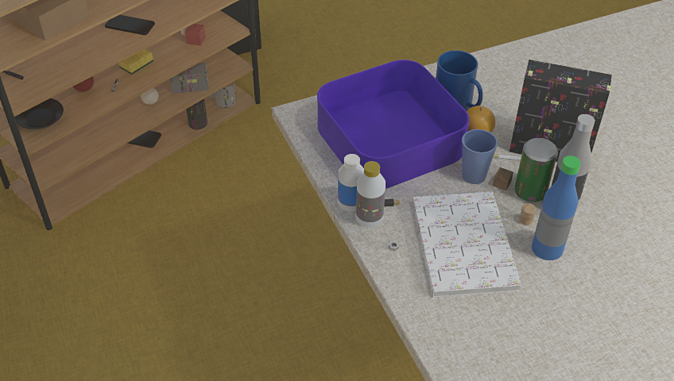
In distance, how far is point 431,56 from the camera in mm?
3313

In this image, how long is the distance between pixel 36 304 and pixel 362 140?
1197 mm

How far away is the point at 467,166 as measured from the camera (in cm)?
174.8

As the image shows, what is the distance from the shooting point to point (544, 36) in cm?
213.4

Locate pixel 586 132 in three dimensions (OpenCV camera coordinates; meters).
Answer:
(0.452, -0.106, 1.576)

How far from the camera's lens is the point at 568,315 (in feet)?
5.105

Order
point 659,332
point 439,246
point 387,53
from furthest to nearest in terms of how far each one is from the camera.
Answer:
point 387,53 → point 439,246 → point 659,332

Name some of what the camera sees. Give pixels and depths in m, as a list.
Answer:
- bottle (370, 196): 1.634 m
- cup (477, 155): 1.709 m

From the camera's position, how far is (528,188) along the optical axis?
1717 millimetres

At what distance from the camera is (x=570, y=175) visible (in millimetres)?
1500

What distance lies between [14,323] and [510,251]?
150.3 centimetres

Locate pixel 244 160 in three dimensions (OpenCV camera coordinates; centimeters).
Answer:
(-31.0, -10.0, 291.5)

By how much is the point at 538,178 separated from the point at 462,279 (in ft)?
0.880

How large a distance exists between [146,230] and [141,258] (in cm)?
11.1

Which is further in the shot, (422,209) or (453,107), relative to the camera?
(453,107)

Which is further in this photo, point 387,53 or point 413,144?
point 387,53

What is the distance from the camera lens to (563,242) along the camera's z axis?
1.613m

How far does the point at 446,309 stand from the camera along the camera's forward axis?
1.564m
